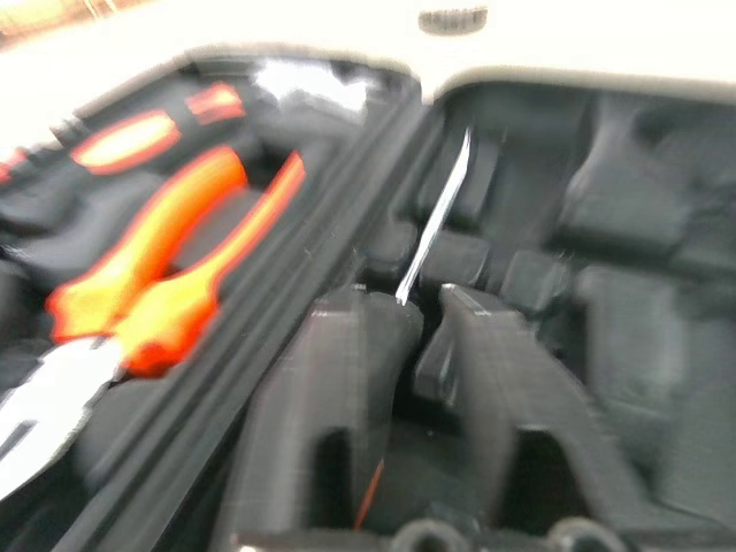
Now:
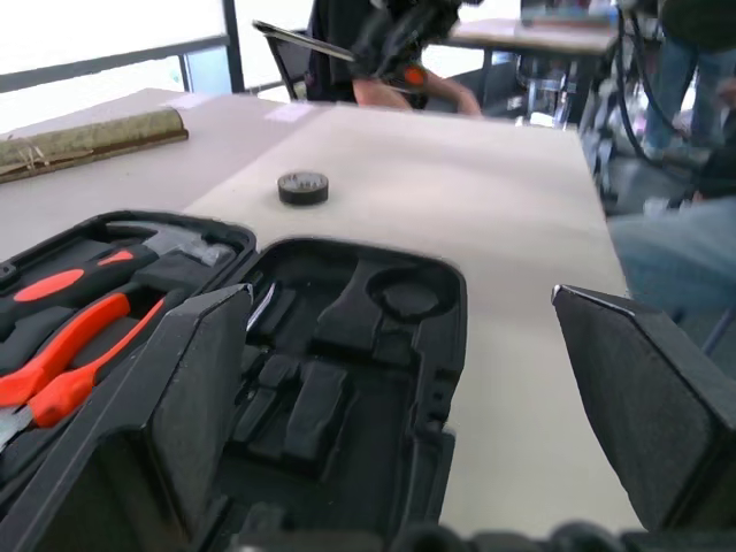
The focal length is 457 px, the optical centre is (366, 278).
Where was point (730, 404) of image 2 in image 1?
on the gripper
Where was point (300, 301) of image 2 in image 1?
[517, 163]
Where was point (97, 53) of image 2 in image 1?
out of view
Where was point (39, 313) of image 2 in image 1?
[116, 183]
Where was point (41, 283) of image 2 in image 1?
[115, 139]
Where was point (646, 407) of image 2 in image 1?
on the gripper
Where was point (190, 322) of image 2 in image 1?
on the gripper
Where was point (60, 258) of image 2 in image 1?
[137, 106]
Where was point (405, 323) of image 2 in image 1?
[722, 199]
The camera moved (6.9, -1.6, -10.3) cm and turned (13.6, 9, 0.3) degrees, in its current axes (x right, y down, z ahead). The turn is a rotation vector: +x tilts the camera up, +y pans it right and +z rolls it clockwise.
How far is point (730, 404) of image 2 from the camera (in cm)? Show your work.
In image 1: it moves with the camera, so can't triangulate
Estimated depth ~ 5.9 cm
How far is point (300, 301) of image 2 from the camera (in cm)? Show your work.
In image 1: (517, 163)
Lens distortion: small
With the camera's turn undone = (517, 163) rotated by (-13.6, -9, -0.3) degrees = (437, 276)
Disparity in x = 437 - 300 = 137 px
Pixels from centre = 437 - 366 = 71 px
Depth = (focal length * move right - pixels from centre * move ahead) / disparity = (457 * 6.9 - 71 * (-10.3)) / 137 = (3153.3 - (-731.3)) / 137 = 3884.6 / 137 = 28.4 cm
